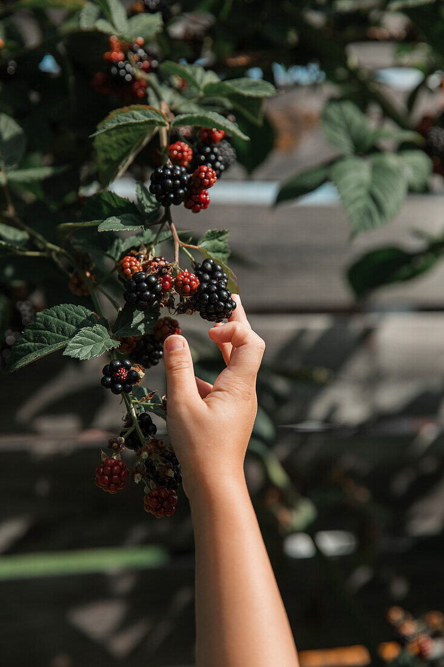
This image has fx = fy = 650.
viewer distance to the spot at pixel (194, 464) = 14.4 inches
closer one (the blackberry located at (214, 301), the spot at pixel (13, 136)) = The blackberry located at (214, 301)
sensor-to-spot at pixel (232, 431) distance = 14.6 inches
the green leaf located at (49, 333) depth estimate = 14.3 inches
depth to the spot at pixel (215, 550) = 14.4 inches
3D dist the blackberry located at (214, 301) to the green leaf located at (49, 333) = 3.7 inches
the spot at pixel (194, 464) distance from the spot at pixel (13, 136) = 11.2 inches
